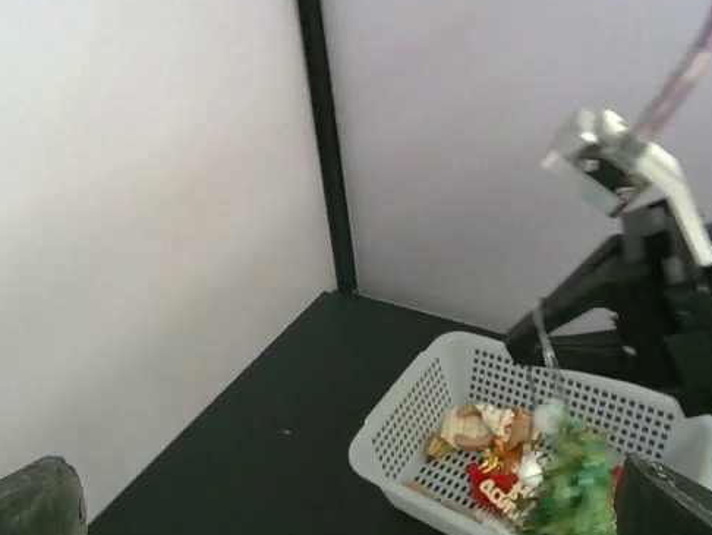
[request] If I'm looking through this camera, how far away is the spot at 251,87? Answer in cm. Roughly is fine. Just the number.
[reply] 81
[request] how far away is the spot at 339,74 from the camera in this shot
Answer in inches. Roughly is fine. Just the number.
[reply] 36
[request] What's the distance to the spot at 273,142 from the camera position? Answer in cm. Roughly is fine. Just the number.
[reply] 87
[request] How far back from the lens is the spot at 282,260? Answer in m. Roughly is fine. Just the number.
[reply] 0.96
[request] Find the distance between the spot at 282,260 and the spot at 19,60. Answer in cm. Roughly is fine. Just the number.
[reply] 49
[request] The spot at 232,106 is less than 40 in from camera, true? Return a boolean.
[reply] true
